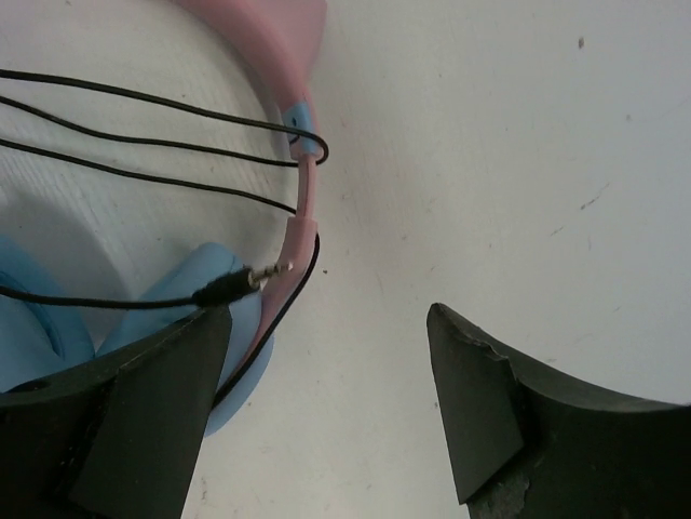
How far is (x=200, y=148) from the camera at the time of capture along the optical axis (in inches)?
8.01

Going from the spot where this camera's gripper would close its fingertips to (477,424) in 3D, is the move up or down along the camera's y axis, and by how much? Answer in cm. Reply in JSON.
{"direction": "down", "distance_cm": 2.0}

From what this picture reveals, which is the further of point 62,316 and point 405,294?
point 405,294

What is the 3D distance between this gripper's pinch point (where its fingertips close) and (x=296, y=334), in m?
0.103

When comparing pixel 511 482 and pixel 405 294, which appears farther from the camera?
pixel 405 294

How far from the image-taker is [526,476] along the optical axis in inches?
2.86

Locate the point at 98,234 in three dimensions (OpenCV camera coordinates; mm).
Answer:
(-116, -15, 197)

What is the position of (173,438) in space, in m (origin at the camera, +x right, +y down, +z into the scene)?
(-0.042, 0.042, 0.102)

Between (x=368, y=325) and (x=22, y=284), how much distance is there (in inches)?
6.99

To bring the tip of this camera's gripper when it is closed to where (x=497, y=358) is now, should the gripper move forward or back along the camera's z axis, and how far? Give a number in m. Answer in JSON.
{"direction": "back", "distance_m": 0.055}

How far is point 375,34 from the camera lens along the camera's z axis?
0.225 m

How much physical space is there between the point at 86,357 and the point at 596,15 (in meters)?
0.362

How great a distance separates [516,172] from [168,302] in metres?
0.231

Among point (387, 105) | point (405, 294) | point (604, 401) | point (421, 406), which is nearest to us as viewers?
point (604, 401)

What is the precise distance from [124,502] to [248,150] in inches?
6.66

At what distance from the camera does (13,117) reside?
0.575ft

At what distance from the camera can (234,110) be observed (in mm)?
207

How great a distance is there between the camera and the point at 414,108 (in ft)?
0.797

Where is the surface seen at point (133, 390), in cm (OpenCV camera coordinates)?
(-4.2, 2.4, 8.2)

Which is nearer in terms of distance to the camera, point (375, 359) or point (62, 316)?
point (62, 316)

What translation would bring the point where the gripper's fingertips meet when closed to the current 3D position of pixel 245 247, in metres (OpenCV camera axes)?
(-0.047, -0.027, 0.075)

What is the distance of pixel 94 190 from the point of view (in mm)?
192

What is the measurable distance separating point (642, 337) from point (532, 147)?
0.740 feet

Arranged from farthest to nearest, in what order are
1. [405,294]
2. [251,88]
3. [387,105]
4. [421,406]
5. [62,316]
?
[421,406] → [405,294] → [387,105] → [251,88] → [62,316]

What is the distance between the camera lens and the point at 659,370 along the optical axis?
401 mm

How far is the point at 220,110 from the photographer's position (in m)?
0.205

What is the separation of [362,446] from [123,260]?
19.0cm
